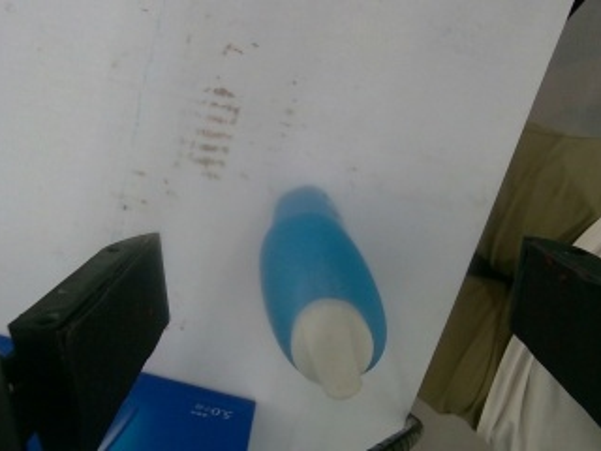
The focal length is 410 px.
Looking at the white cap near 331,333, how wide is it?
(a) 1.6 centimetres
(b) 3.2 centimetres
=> (b) 3.2 centimetres
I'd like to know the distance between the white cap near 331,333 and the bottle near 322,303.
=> 1.6 centimetres
